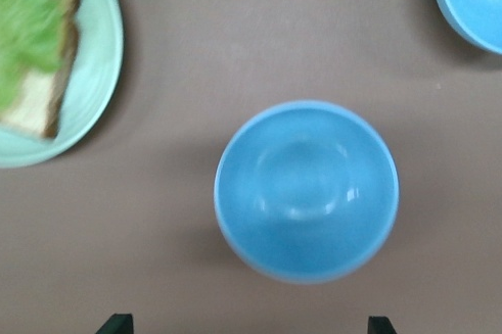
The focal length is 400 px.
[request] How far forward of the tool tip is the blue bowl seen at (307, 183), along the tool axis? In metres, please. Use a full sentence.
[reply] The forward distance from the fingertips along the approach axis to the blue bowl seen at (307, 183) is 0.165 m.
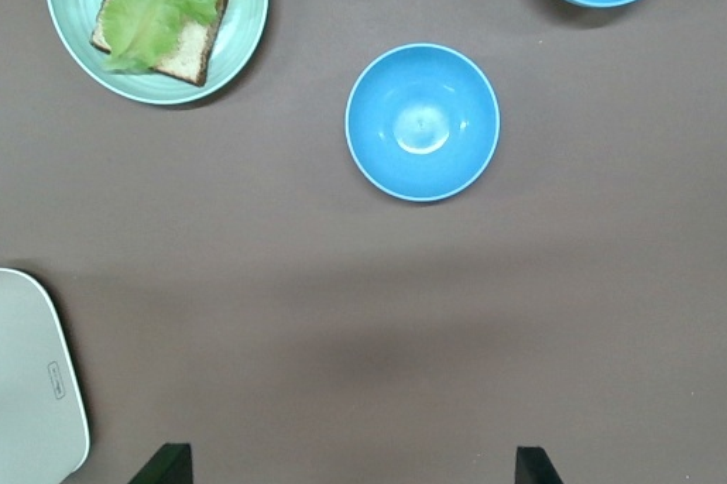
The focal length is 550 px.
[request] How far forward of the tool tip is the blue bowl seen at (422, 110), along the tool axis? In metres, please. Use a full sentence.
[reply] The forward distance from the fingertips along the approach axis to the blue bowl seen at (422, 110) is 0.357 m.
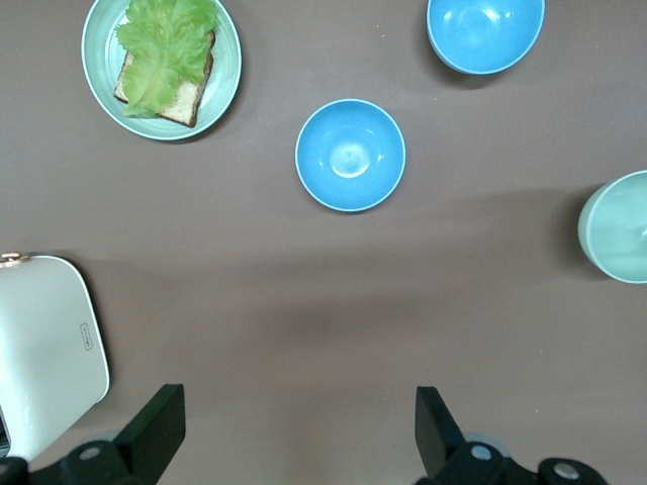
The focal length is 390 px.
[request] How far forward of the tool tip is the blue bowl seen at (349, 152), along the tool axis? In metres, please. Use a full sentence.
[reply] The forward distance from the fingertips along the approach axis to the blue bowl seen at (349, 152) is 0.359 m.
